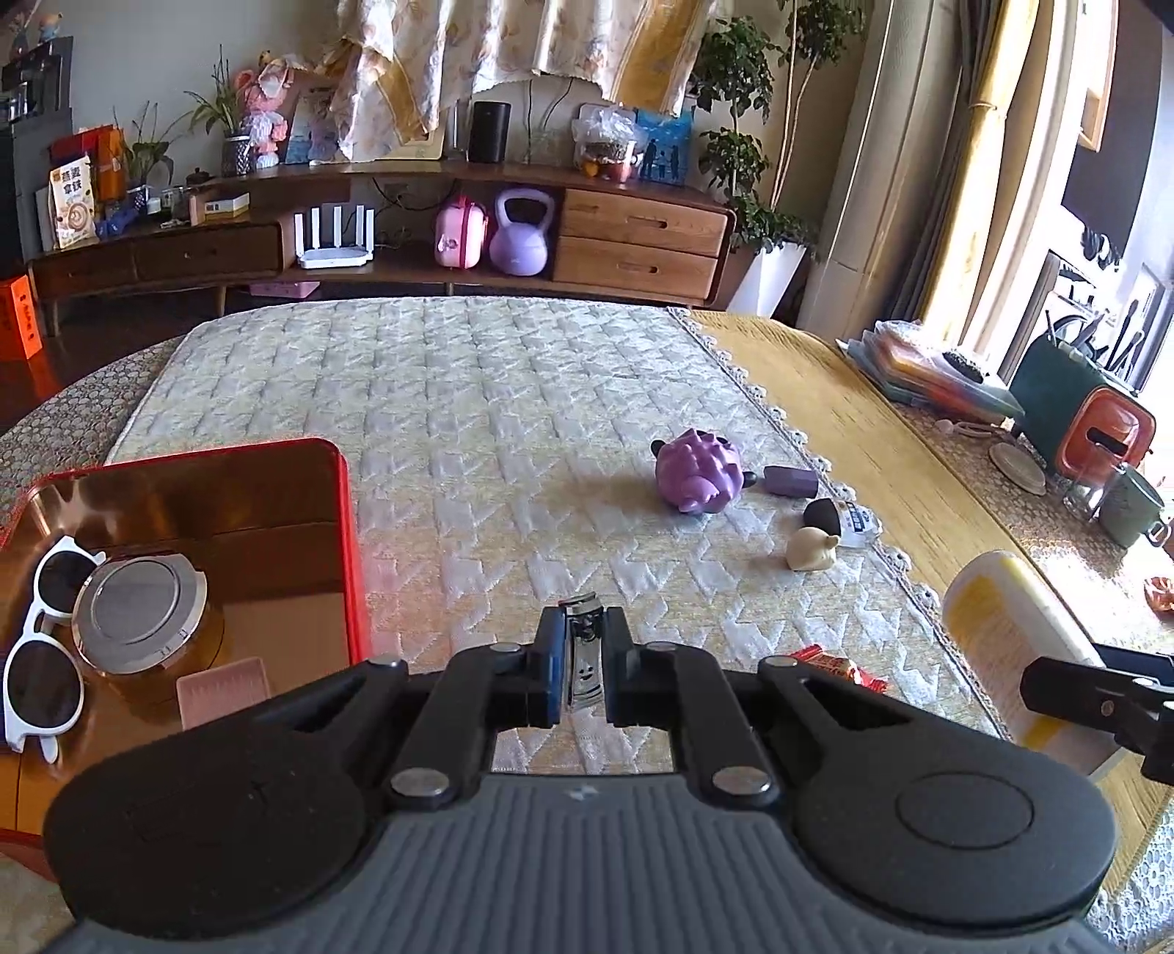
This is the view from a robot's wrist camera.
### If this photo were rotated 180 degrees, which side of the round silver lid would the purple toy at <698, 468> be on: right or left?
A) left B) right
A)

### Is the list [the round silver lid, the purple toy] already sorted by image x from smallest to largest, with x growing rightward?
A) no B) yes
B)

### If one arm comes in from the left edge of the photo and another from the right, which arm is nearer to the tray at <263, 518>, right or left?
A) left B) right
A)

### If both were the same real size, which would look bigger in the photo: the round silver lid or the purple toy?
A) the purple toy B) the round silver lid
B)

